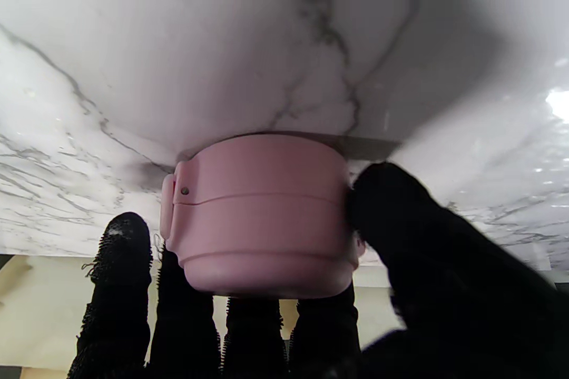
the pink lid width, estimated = 0.059 m.
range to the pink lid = 0.077 m.
